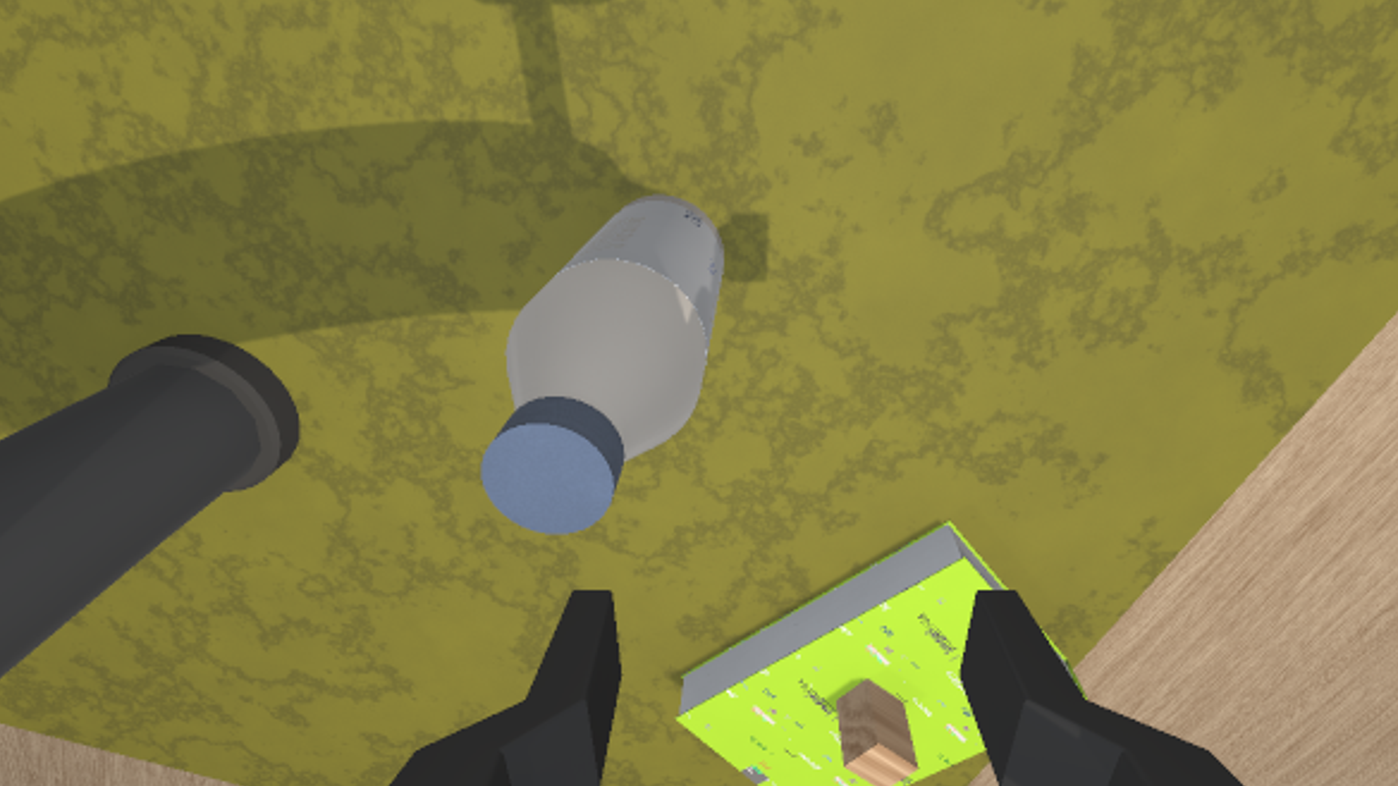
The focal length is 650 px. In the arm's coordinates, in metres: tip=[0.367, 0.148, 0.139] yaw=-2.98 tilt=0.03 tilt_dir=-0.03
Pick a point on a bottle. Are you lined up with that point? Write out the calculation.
Bottle: pixel (605, 364)
Going straight down, the gripper lands at: (773, 288)
Offset right in the image: about -0.047 m
Offset up in the image: about 0.031 m (measured in the arm's xy plane; from this camera angle, the point appears below the landing spot)
Image right, in the arm's axes = (cos(yaw), sin(yaw)) = (cos(-2.98), sin(-2.98)) = (-0.987, -0.161)
Image up, in the arm's axes = (-sin(yaw), cos(yaw)) = (0.161, -0.987)
Move = offset right * image right + offset up * image up = -0.047 * (-0.987, -0.161) + 0.031 * (0.161, -0.987) = (0.051, -0.023) m
Goal = tip + move = (0.367, 0.148) + (0.051, -0.023) = (0.418, 0.125) m
Length of the move = sqrt(0.051^2 + (-0.023)^2) = 0.056 m
Lined up (within 0.02 m)? 0.056 >= 0.02, so no
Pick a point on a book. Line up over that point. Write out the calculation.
Book: pixel (832, 653)
Going straight down, the gripper lands at: (773, 288)
Offset right in the image: about 0.040 m
Offset up in the image: about -0.215 m
Image right, in the arm's axes = (cos(yaw), sin(yaw)) = (cos(-2.98), sin(-2.98)) = (-0.987, -0.161)
Image up, in the arm's axes = (-sin(yaw), cos(yaw)) = (0.161, -0.987)
Move = offset right * image right + offset up * image up = 0.040 * (-0.987, -0.161) + (-0.215) * (0.161, -0.987) = (-0.074, 0.206) m
Goal = tip + move = (0.367, 0.148) + (-0.074, 0.206) = (0.293, 0.354) m
Length of the move = sqrt((-0.074)^2 + 0.206^2) = 0.219 m
Lined up before moving (within 0.02 m)? 0.219 >= 0.02, so no
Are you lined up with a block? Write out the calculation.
Block: pixel (875, 734)
Going straight down, the gripper lands at: (773, 288)
Offset right in the image: about 0.062 m
Offset up in the image: about -0.236 m
Image right, in the arm's axes = (cos(yaw), sin(yaw)) = (cos(-2.98), sin(-2.98)) = (-0.987, -0.161)
Image up, in the arm's axes = (-sin(yaw), cos(yaw)) = (0.161, -0.987)
Move = offset right * image right + offset up * image up = 0.062 * (-0.987, -0.161) + (-0.236) * (0.161, -0.987) = (-0.099, 0.223) m
Goal = tip + move = (0.367, 0.148) + (-0.099, 0.223) = (0.268, 0.371) m
Length of the move = sqrt((-0.099)^2 + 0.223^2) = 0.244 m
Lined up (within 0.02 m)? 0.244 >= 0.02, so no
